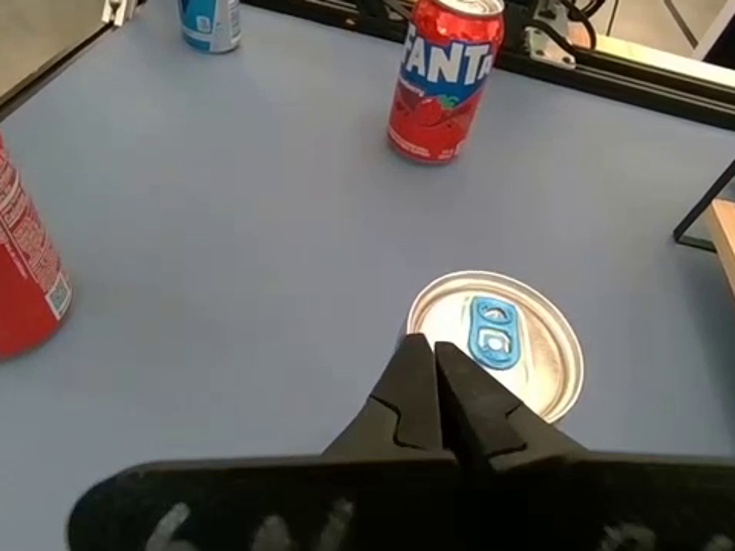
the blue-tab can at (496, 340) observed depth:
14.4cm
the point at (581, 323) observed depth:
32.7cm
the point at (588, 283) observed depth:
35.1cm
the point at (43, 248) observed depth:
23.7cm
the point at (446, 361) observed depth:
9.1cm
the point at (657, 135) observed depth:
50.4cm
